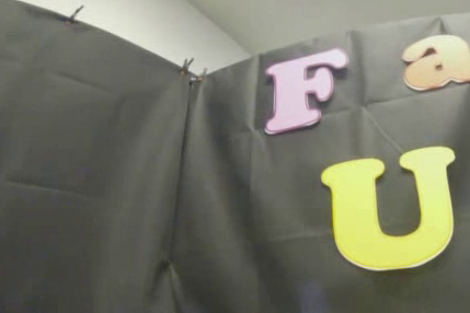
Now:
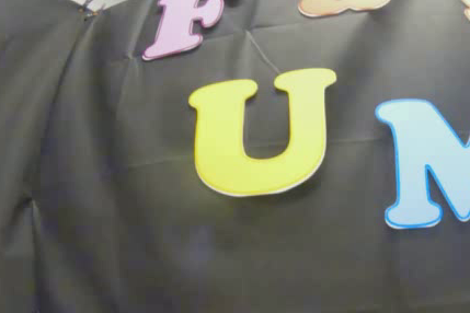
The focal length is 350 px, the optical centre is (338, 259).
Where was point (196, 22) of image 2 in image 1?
[311, 95]
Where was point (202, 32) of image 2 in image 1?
[318, 106]
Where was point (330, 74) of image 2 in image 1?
[449, 153]
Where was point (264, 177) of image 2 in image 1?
[401, 253]
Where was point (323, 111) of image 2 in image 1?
[447, 189]
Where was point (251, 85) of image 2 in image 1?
[378, 165]
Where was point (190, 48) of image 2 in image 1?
[311, 123]
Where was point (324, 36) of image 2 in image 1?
[435, 110]
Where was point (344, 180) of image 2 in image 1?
[468, 251]
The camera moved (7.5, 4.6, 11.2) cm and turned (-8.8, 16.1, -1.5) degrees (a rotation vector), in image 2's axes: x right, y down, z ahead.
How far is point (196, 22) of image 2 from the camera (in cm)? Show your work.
Match in image 1: (311, 95)
Lens distortion: too large to triangulate
Estimated depth ~ 73.3 cm
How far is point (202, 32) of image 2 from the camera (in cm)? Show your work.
Match in image 1: (318, 106)
Lens distortion: too large to triangulate
Estimated depth ~ 71.5 cm
